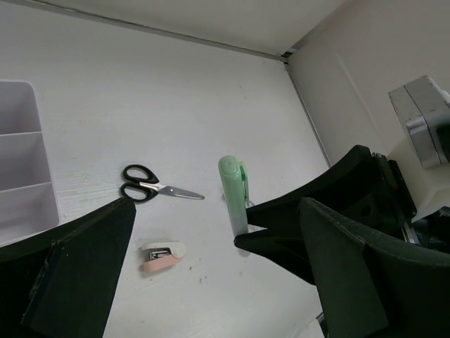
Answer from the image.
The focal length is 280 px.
Is the green highlighter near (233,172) sitting left or right of the fingertips?
=> right
How far should the hand move laterally to line up with the white organiser tray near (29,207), in m? Just the number. Use signs: + is left.
=> +0.241
What's the along-axis gap between the gripper tips and the white organiser tray, in m? Just the number.
=> 0.100
